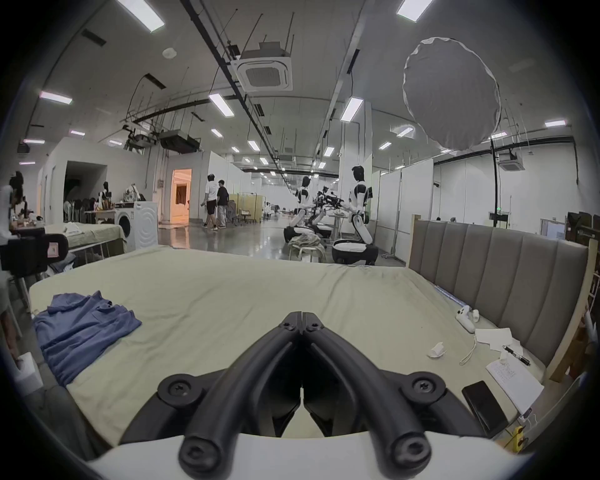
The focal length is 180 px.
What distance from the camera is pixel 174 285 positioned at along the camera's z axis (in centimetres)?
57.9

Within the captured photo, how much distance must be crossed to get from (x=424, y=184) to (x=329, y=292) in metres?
2.63

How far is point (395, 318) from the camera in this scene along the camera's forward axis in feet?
1.65

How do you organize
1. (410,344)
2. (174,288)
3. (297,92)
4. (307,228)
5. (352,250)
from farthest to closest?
(297,92), (307,228), (352,250), (174,288), (410,344)

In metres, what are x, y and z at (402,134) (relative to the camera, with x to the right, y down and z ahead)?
(4.776, -4.888, 6.406)

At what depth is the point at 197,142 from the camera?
5988mm

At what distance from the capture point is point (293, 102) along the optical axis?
5.69 metres

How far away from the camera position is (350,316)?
522 millimetres

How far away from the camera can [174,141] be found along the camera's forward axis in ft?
16.26

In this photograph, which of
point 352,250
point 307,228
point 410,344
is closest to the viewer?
point 410,344

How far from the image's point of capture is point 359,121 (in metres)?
5.44

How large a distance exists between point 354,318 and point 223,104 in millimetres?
5110

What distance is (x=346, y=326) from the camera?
471mm

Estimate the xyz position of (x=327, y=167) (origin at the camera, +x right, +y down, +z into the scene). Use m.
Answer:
(1.327, -3.560, 8.202)

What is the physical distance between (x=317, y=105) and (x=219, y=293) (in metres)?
7.57

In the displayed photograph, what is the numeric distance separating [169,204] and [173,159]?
2.07m

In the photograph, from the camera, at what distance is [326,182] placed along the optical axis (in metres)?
8.23

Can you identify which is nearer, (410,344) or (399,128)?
(410,344)

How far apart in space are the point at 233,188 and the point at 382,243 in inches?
272.88

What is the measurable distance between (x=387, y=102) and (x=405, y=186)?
4.64 metres

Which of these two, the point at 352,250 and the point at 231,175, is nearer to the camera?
the point at 352,250

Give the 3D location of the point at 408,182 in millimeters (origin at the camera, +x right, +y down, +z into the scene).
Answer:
(1979, -1052, 2756)

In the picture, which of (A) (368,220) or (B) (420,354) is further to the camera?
(A) (368,220)
